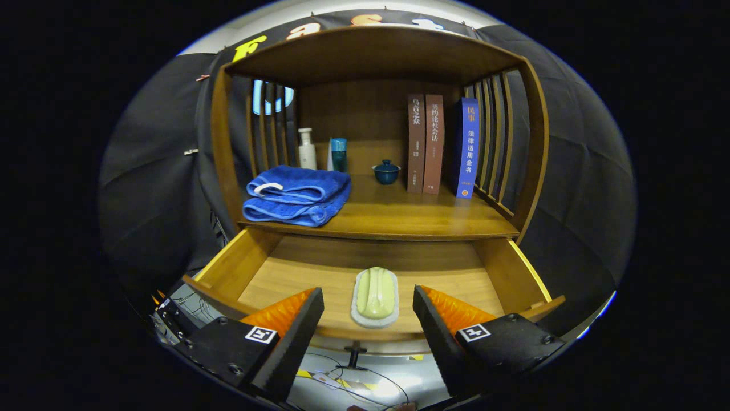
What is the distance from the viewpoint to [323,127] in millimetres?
517

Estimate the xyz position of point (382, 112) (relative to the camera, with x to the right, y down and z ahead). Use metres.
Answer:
(0.038, -0.339, 0.476)

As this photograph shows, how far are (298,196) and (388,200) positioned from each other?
185mm

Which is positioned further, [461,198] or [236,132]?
[236,132]

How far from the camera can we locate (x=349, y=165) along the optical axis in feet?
1.889

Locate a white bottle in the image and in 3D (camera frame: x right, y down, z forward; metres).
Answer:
[307, 149], at (-0.160, -0.186, 0.437)

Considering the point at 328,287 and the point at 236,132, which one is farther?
the point at 236,132

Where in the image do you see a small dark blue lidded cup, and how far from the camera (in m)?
(386,171), 0.450 m

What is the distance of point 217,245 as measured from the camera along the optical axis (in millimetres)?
1006

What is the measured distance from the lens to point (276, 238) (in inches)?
16.35

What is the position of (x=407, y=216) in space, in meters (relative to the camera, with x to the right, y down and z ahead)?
(0.067, 0.007, 0.324)

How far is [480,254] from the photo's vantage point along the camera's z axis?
14.15 inches

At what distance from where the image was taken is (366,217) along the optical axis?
328 mm

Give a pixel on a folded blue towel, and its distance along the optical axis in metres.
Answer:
(297, 195), 0.305 metres

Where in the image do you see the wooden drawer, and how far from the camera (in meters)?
[251,262], 0.318 meters

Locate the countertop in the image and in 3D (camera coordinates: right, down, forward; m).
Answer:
(410, 220), at (0.071, 0.013, 0.312)

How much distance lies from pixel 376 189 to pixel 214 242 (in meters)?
1.285

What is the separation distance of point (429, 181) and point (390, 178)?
10.3 centimetres

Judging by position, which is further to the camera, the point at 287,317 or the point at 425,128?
the point at 425,128

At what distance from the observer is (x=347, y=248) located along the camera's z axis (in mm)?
415

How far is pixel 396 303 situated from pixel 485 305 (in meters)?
0.165

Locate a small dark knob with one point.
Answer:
(355,352)

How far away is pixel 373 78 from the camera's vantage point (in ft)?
1.359
